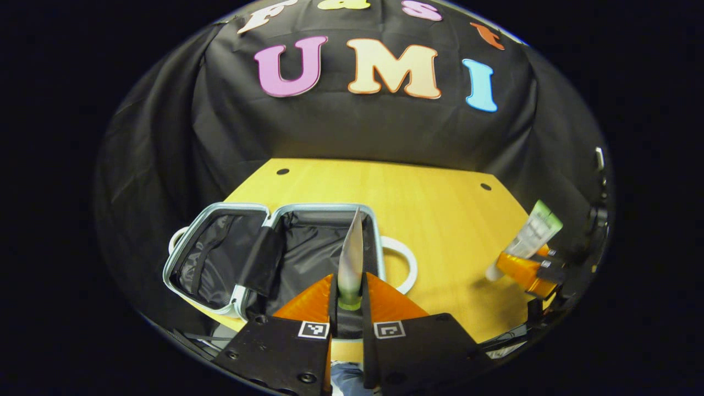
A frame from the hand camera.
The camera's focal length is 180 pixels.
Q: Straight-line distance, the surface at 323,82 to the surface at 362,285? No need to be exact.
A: around 69 centimeters
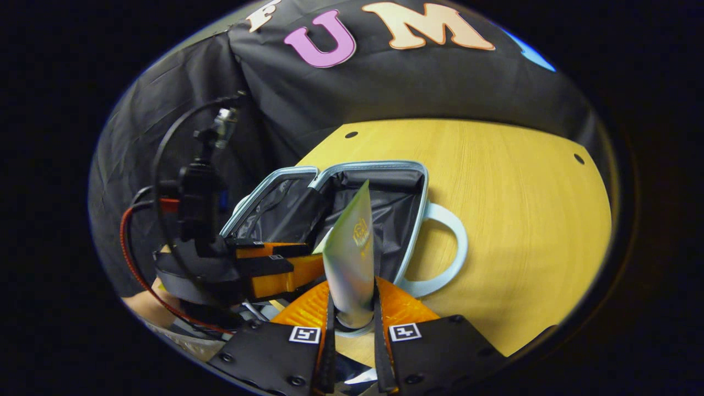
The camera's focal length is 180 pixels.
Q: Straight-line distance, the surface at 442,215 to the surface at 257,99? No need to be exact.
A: around 92 centimeters
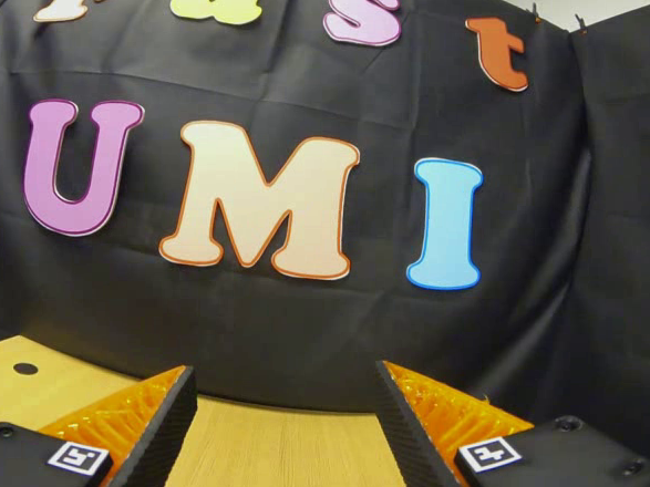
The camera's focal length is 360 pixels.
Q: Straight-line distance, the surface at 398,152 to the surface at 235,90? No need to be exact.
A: around 37 centimeters
